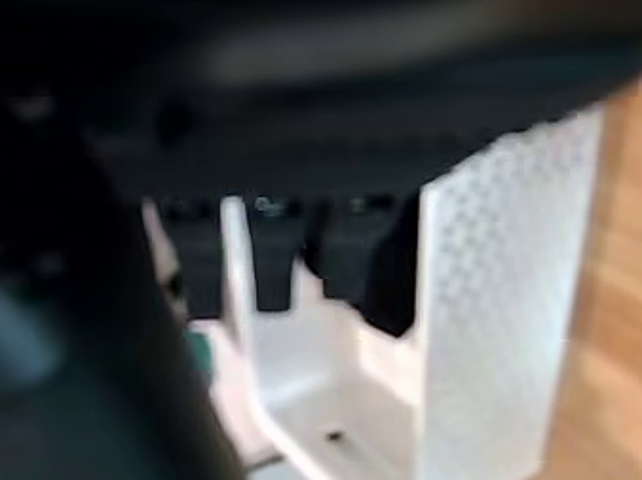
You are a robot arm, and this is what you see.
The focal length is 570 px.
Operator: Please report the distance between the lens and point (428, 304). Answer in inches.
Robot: 11.9
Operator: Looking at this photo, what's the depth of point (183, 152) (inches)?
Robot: 3.1
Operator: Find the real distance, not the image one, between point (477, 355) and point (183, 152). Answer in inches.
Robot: 11.7
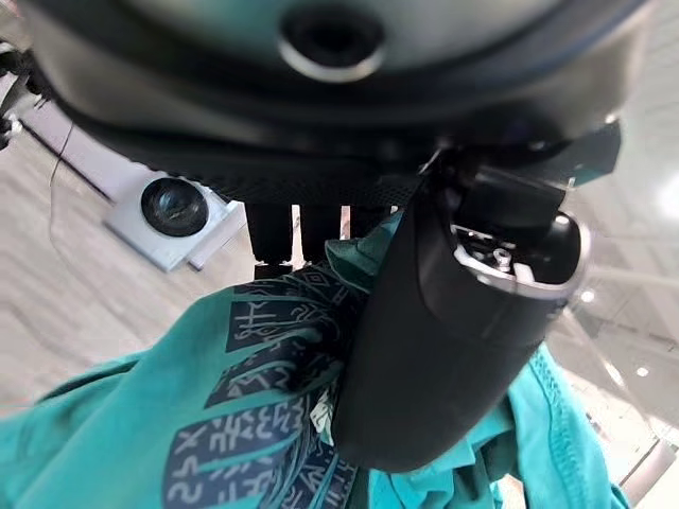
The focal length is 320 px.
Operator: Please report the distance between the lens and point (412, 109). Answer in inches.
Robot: 2.5
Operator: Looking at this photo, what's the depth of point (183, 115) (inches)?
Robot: 2.5
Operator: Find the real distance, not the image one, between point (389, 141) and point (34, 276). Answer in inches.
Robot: 57.3
